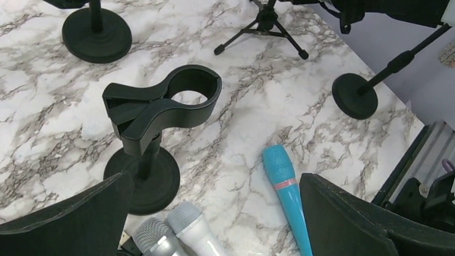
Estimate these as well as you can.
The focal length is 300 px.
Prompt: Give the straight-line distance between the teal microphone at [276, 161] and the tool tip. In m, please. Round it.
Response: 0.34 m

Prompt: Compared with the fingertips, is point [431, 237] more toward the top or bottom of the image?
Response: Bottom

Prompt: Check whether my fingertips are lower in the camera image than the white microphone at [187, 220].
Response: No

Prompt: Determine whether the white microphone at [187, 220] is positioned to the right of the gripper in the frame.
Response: No

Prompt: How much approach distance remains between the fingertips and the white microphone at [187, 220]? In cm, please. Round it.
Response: 10 cm

